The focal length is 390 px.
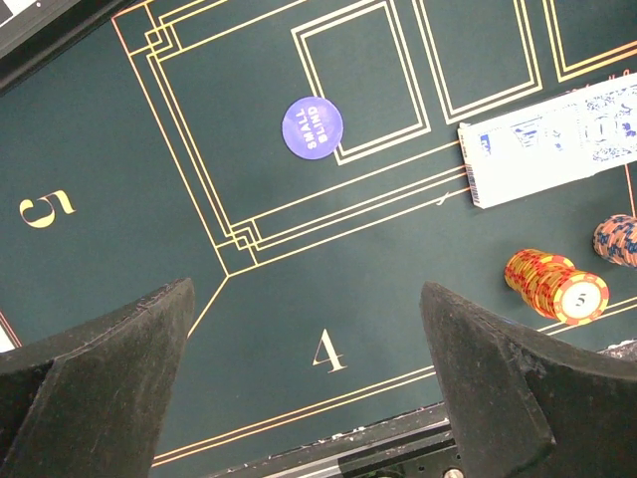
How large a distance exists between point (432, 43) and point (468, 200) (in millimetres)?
127

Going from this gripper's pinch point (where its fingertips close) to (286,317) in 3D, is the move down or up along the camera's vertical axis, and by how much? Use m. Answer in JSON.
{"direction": "down", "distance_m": 0.049}

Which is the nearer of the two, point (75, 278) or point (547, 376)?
point (547, 376)

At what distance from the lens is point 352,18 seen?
0.954ft

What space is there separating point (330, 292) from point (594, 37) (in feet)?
0.945

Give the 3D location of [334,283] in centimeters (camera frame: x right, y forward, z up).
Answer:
(2.1, 34.4, -3.6)

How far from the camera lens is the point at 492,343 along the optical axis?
3.63 inches

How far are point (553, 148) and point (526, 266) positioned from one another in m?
0.095

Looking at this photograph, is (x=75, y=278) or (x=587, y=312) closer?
(x=587, y=312)

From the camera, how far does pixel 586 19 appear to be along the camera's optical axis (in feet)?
0.958

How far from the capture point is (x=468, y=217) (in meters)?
0.331

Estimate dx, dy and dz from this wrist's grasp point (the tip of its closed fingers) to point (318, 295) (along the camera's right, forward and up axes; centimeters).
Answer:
(0.8, 19.8, -2.9)

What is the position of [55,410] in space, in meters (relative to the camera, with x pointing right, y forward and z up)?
(-0.048, 0.072, -0.031)

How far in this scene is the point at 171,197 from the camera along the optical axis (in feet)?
1.063

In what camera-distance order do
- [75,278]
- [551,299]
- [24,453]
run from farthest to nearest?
1. [75,278]
2. [551,299]
3. [24,453]

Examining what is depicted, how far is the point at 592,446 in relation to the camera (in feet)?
0.198

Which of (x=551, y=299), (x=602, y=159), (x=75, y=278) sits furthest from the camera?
(x=75, y=278)

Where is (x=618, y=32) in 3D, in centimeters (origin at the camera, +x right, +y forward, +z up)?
(23.5, 29.5, 16.0)

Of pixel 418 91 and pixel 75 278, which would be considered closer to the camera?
pixel 418 91

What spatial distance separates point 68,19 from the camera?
0.267 metres

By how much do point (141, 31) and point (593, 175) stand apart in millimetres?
380

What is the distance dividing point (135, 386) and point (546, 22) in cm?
35.9

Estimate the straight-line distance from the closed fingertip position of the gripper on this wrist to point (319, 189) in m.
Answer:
0.185

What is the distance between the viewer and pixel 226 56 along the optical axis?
0.974ft

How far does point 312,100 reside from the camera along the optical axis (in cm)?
30.2

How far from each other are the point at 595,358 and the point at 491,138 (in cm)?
25.3

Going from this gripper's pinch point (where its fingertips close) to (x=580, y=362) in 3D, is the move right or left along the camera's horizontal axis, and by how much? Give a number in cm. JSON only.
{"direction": "right", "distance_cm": 5.4}
